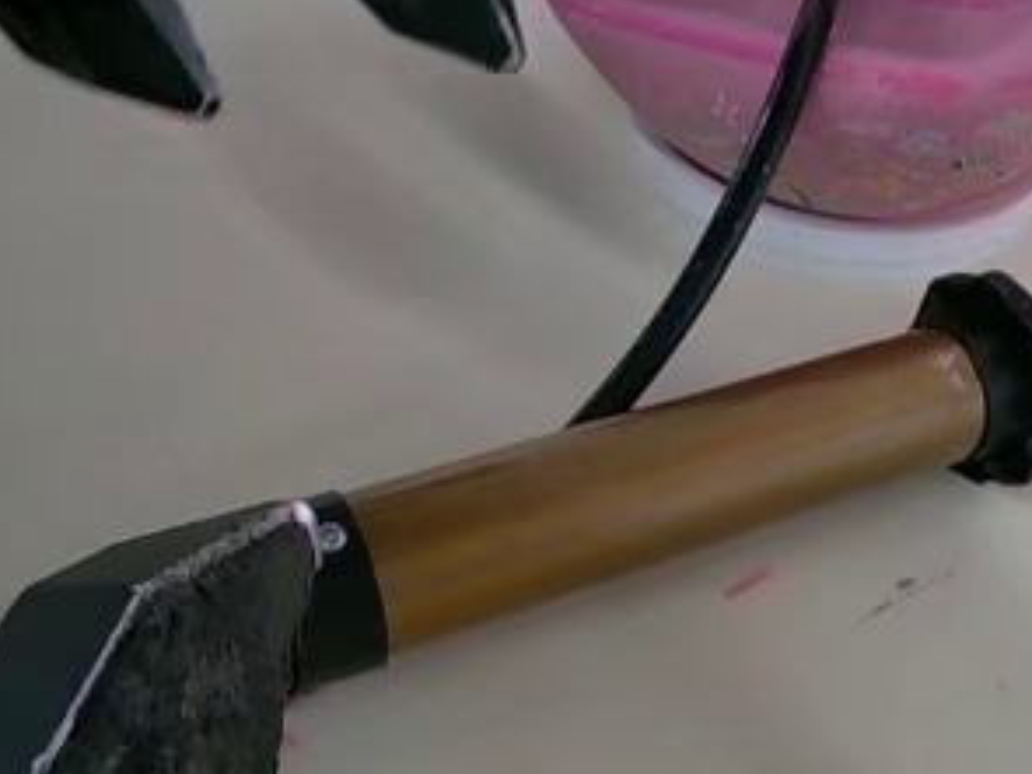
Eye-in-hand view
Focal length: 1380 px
(1) Which way does the cylinder seen at x=481, y=537 slide in the picture if it's pulled away from the black end fitting seen at x=984, y=309, left or right?
Solution: Left.
(2) If a card slides sideways across the lens and the black end fitting seen at x=984, y=309 is still visible after the cylinder seen at x=481, y=537 is hidden, which side did the card come from, right or left?
Solution: Left.
